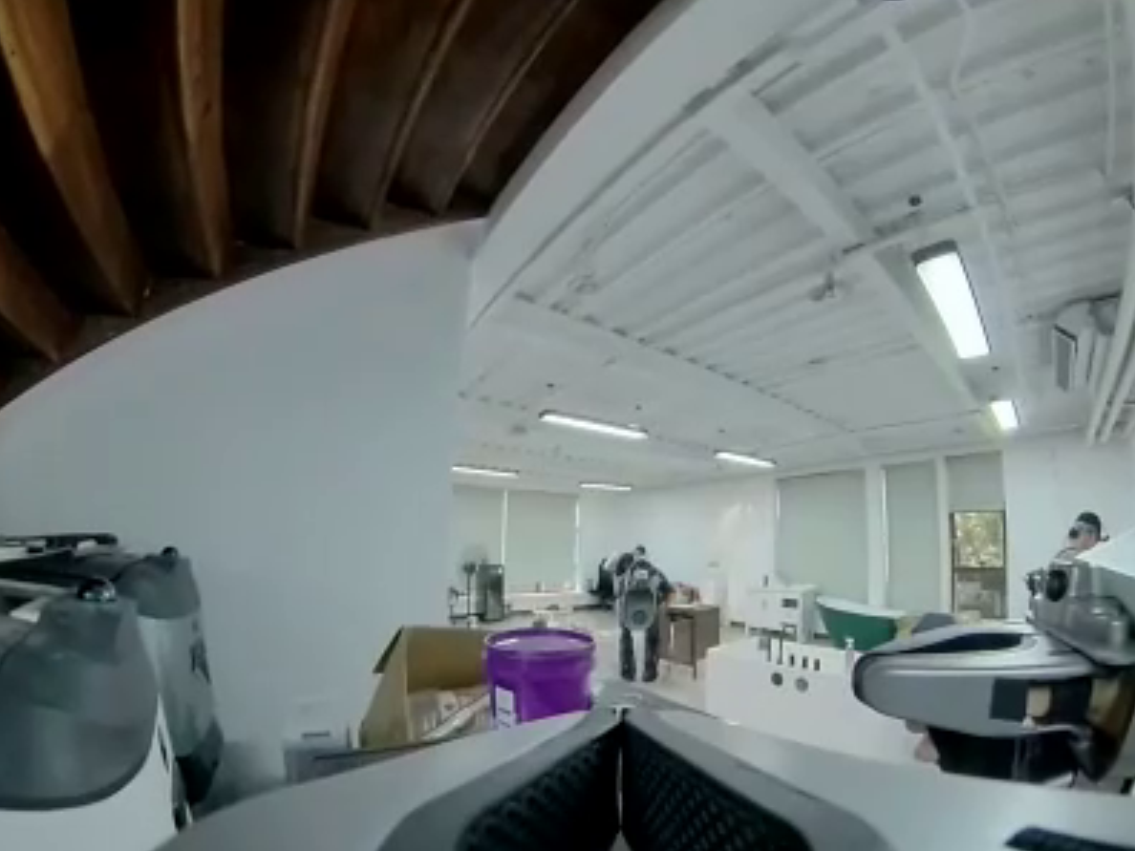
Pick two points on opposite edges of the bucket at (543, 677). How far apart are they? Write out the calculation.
True size ≈ 14.6 cm
Opposite edges: (485, 677), (591, 677)
Size in the image = 591 − 485 = 106 px
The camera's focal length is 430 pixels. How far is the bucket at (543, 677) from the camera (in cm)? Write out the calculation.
Depth = focal length × true size / size in the image = 430 × 14.6 / 106 = 59.2 cm
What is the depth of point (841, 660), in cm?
284.6
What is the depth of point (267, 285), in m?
1.118
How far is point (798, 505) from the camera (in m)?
6.004
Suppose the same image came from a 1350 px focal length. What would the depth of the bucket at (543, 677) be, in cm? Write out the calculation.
Depth = focal length × true size / size in the image = 1350 × 14.6 / 106 = 185.9 cm
